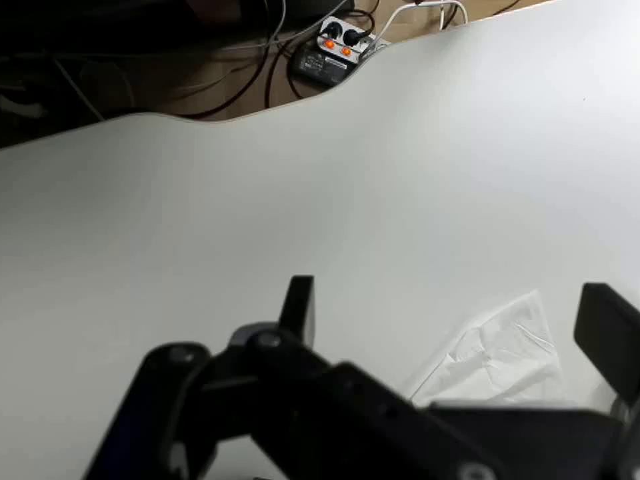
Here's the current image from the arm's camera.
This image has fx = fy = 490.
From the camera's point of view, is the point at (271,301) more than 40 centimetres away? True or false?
True.
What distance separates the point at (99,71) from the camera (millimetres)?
Maybe 1210 millimetres.
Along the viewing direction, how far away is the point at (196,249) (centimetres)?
It's roughly 53.5 centimetres from the lens.
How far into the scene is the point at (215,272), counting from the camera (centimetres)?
I'd estimate 54.4 centimetres.
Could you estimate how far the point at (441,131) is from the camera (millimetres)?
534 millimetres, roughly.
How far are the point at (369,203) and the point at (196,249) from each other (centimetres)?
I'd say 19.4 centimetres.
